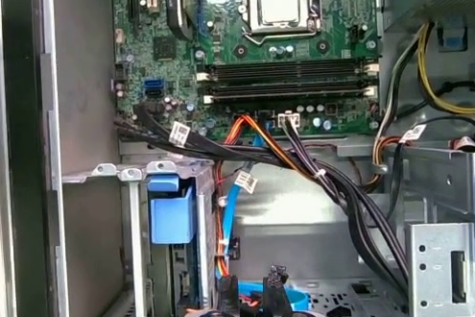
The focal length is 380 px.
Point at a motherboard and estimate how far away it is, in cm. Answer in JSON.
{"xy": [244, 6], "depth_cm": 35.1}
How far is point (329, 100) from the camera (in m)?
0.346
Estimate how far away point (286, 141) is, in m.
0.344
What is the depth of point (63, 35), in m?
0.261
